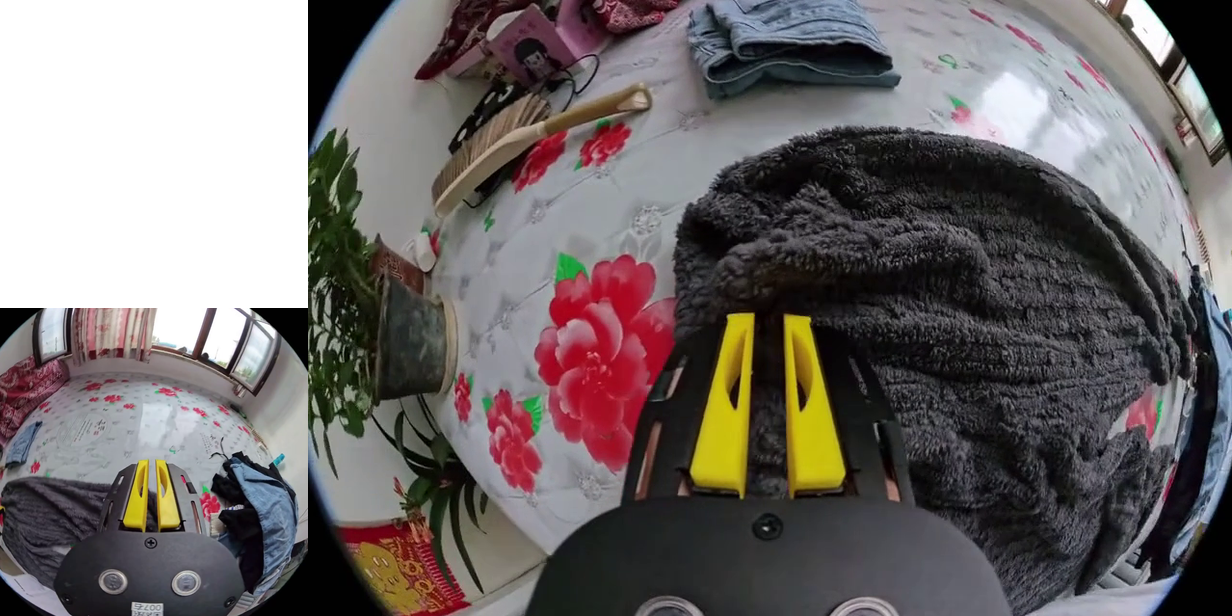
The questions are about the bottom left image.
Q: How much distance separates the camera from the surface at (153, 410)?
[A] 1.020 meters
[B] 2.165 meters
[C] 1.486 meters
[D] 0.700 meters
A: D
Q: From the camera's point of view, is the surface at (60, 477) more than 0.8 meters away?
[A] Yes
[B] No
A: B
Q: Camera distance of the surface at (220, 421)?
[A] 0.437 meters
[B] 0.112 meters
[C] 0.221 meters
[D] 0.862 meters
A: D
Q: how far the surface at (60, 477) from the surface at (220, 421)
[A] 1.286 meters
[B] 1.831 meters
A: A
